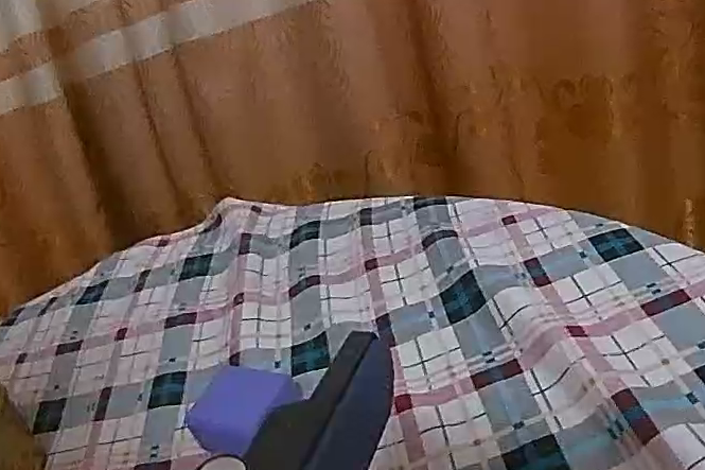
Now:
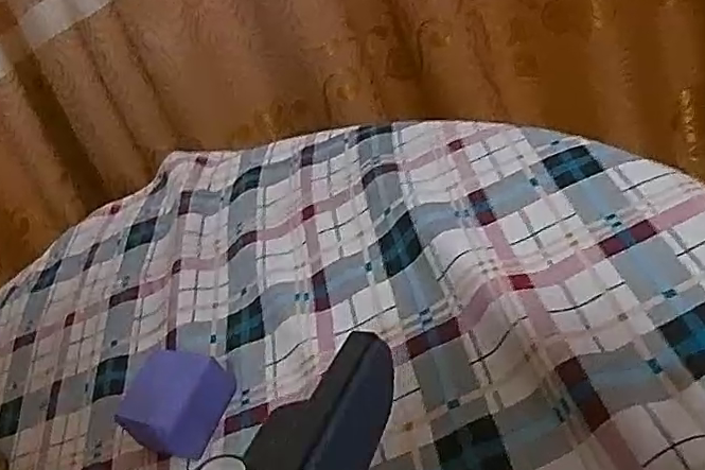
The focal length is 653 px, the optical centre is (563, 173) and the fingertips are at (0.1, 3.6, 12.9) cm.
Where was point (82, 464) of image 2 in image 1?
[135, 462]
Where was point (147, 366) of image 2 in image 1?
[215, 381]
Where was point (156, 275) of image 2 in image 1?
[215, 304]
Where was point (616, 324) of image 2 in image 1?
[659, 366]
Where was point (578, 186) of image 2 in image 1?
[621, 260]
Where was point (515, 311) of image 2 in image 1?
[574, 353]
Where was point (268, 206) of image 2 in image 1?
[330, 255]
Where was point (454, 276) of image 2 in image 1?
[516, 325]
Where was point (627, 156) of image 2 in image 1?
[661, 239]
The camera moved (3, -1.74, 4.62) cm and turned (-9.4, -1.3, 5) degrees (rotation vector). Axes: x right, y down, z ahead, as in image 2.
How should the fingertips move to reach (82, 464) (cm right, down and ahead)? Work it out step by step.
In image 1: (135, 462)
Lens distortion: too large to triangulate
Depth ≈ 20.0 cm
Right of the camera ≈ -20.4 cm
Down from the camera ≈ 12.3 cm
Offset = (right, down, depth) - fingertips = (-20.4, 12.3, 20.0) - (0.1, 3.6, 12.9) = (-20.5, 8.7, 7.1) cm
Between the fingers? no
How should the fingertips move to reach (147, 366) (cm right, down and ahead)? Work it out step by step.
In image 1: (215, 381)
Lens distortion: too large to triangulate
Depth ≈ 21.6 cm
Right of the camera ≈ -16.8 cm
Down from the camera ≈ 7.8 cm
Offset = (right, down, depth) - fingertips = (-16.8, 7.8, 21.6) - (0.1, 3.6, 12.9) = (-16.9, 4.2, 8.7) cm
Between the fingers? no
